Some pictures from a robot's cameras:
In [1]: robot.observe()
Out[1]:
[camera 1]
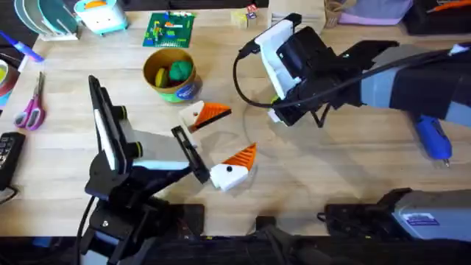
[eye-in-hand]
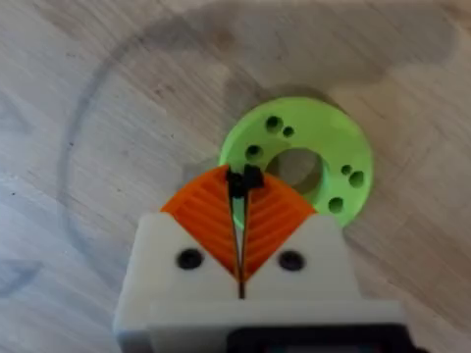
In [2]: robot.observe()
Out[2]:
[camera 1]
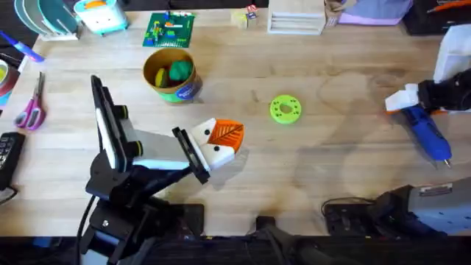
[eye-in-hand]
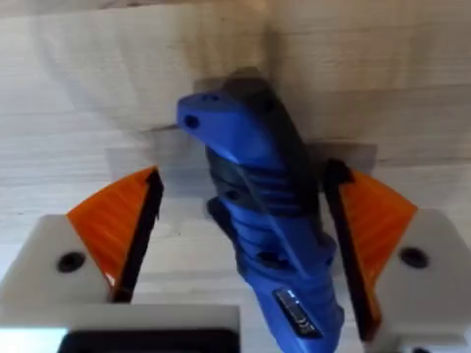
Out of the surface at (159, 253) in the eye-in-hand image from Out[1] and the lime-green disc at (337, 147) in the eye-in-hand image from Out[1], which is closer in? The surface at (159, 253) in the eye-in-hand image from Out[1].
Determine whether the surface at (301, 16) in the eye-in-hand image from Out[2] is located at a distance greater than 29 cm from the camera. Nope.
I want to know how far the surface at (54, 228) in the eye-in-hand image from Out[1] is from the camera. 23.0 cm.
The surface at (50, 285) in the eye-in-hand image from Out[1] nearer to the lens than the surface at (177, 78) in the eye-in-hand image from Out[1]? Nope.
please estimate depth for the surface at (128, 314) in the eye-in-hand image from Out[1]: 8.7 cm.
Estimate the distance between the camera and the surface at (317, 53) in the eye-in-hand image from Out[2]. 18.4 cm.
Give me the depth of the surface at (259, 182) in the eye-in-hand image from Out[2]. 16.7 cm.
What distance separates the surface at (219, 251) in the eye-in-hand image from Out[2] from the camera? 24.6 cm.
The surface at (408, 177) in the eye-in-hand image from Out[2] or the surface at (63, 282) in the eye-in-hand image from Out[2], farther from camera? The surface at (408, 177) in the eye-in-hand image from Out[2].
